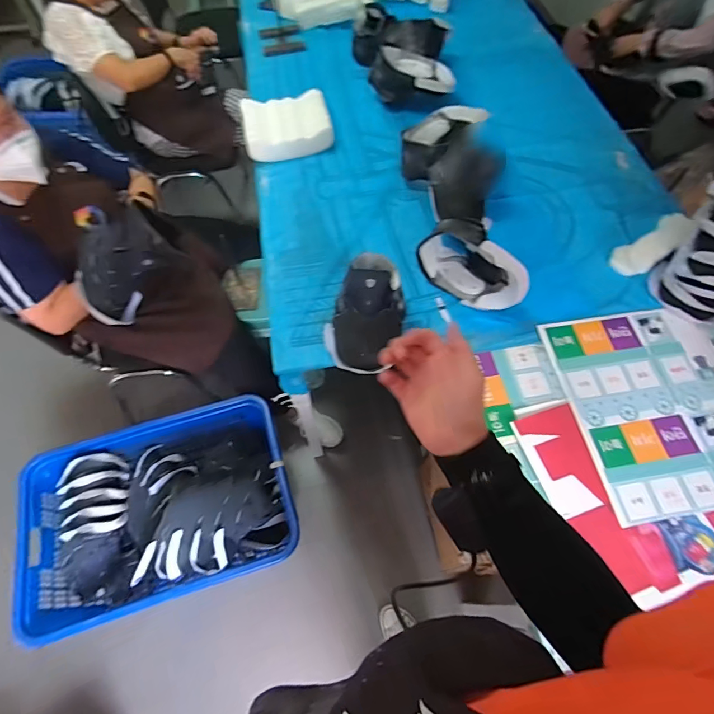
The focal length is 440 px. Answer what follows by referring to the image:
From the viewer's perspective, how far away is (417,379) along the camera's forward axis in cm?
50.4

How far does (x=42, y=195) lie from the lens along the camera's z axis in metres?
1.114

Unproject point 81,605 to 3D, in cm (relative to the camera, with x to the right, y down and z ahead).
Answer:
(-80.5, 72.8, 128.3)

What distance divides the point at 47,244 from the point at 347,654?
1.558 metres

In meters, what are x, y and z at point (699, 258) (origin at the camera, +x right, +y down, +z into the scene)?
(0.864, -0.247, 1.105)

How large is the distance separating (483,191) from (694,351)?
715 millimetres

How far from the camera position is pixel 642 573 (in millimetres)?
848

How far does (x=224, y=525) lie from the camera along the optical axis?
46.77 inches

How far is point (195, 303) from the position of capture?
141.5cm

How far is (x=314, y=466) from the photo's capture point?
1726mm

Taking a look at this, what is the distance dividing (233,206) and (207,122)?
0.378 m

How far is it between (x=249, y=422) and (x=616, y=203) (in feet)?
4.289

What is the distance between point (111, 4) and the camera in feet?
5.385

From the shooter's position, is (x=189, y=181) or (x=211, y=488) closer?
(x=211, y=488)

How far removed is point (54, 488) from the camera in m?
1.302

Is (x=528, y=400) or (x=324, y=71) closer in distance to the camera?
(x=528, y=400)

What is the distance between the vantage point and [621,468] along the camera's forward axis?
93.2 cm

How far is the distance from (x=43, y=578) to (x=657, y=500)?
1.574 m

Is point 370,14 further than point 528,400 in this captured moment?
Yes

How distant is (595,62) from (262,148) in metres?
1.654

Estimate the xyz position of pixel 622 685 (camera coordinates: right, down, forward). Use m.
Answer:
(0.171, 0.212, 0.283)

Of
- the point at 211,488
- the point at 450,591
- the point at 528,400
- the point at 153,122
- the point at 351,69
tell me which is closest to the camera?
the point at 528,400

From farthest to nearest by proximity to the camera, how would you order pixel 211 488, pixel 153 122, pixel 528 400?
pixel 153 122
pixel 211 488
pixel 528 400
